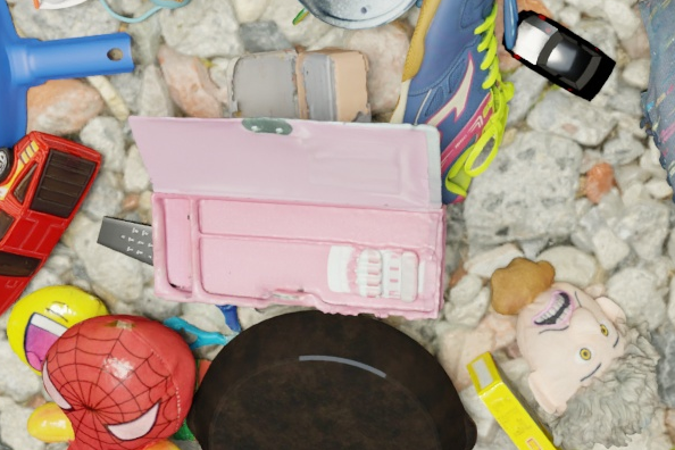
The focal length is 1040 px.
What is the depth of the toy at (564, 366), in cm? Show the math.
Endpoints: (522, 257), (624, 446)
Physical size ≈ 17.7 cm
Apparent size = √((624 − 522)² + (446 − 257)²) = 215 px
Distance from the camera = focal length × physical size ÷ apparent size = 1040 × 17.7 ÷ 215 = 85.6 cm
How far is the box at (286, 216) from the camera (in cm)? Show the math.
Endpoints: (152, 210), (444, 222)
Physical size ≈ 22.3 cm
Apparent size = √((444 − 152)² + (222 − 210)²) = 292 px
Distance from the camera = focal length × physical size ÷ apparent size = 1040 × 22.3 ÷ 292 = 79.4 cm
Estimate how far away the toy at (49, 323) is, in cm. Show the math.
Endpoints: (19, 359), (95, 295)
Physical size ≈ 8.7 cm
Apparent size = √((95 − 19)² + (359 − 295)²) = 99 px
Distance from the camera = focal length × physical size ÷ apparent size = 1040 × 8.7 ÷ 99 = 91.4 cm
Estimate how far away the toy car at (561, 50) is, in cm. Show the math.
Endpoints: (516, 25), (607, 81)
Physical size ≈ 8.5 cm
Apparent size = √((607 − 516)² + (81 − 25)²) = 107 px
Distance from the camera = focal length × physical size ÷ apparent size = 1040 × 8.5 ÷ 107 = 82.6 cm
